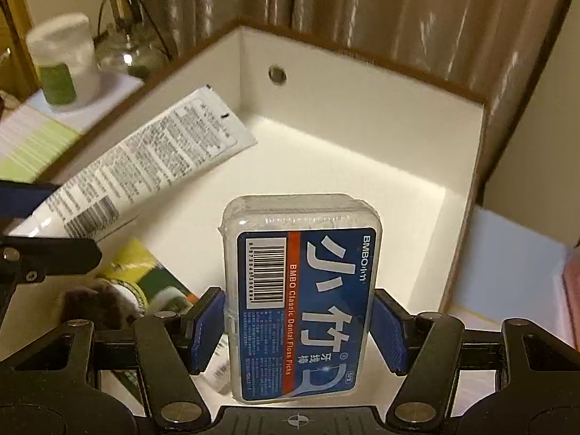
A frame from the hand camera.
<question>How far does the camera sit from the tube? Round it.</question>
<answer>7 in</answer>
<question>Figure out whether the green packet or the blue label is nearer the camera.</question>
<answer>the blue label</answer>
